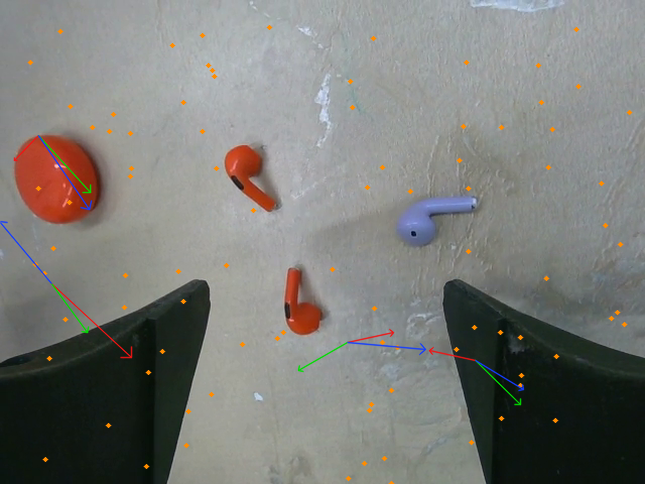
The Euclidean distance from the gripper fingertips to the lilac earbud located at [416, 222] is five centimetres.
